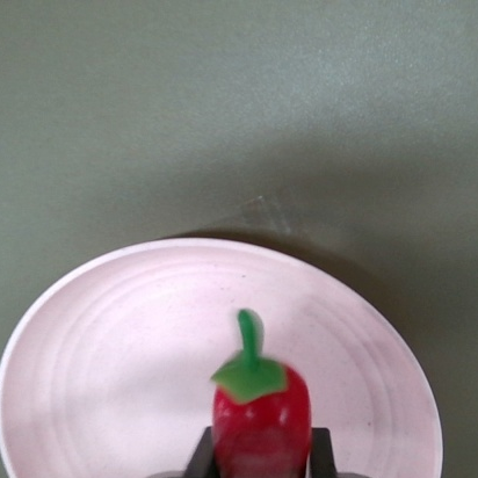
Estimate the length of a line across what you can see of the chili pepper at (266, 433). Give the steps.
Physical span: about 3.1 cm
Edge pixels: (211, 433), (311, 433)
Apparent span = 311 - 211 = 100 px
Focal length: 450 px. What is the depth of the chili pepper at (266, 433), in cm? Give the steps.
Distance from the camera = focal length * physical span / apparent span = 450 * 3.1 / 100 = 13.9 cm
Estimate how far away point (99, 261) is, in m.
0.181
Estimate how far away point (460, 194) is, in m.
0.178
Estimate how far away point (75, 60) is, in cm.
17.4
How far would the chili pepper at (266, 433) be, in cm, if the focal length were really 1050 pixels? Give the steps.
Distance from the camera = focal length * physical span / apparent span = 1050 * 3.1 / 100 = 32.5 cm
